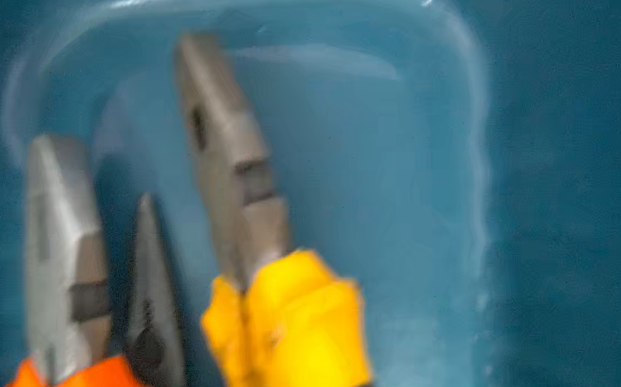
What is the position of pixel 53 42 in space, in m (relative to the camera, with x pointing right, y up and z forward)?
(-0.075, 0.042, 0.105)

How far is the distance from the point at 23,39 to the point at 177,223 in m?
0.066

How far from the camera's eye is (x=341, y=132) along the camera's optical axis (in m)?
0.113

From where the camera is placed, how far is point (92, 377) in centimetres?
7.9

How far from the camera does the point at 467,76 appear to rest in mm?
116

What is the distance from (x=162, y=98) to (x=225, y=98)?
0.032 meters

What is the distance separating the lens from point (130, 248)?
105 millimetres

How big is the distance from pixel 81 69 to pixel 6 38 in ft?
0.069

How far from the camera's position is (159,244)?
0.103m

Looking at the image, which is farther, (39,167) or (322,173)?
(322,173)

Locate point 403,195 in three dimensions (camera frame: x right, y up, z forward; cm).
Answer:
(2.6, -0.1, 11.5)

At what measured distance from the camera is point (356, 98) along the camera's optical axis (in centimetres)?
11.3

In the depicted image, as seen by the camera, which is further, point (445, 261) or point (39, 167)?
point (445, 261)

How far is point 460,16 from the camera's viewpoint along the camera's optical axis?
0.115 m

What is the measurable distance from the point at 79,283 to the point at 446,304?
0.333 feet

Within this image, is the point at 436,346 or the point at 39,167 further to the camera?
the point at 436,346

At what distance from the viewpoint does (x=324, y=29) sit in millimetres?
112

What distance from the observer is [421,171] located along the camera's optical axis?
0.377 ft

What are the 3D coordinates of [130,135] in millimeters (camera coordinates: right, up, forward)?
(-53, 16, 107)
